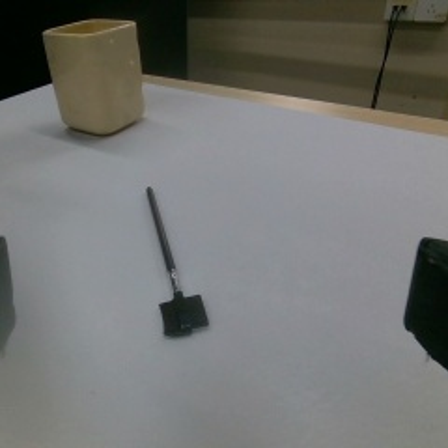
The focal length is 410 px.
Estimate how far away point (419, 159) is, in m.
0.358
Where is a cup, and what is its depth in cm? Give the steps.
Pixel: (94, 75)
Opposite edges: (52, 82), (141, 72)
Size in pixels = sqrt((141 - 52)^2 + (82 - 72)^2) = 90 px
Physical size ≈ 10.0 cm
Distance from the camera = focal length * physical size / size in pixels = 410 * 10.0 / 90 = 45.6 cm
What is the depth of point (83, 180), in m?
0.382
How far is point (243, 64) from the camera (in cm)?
165.5
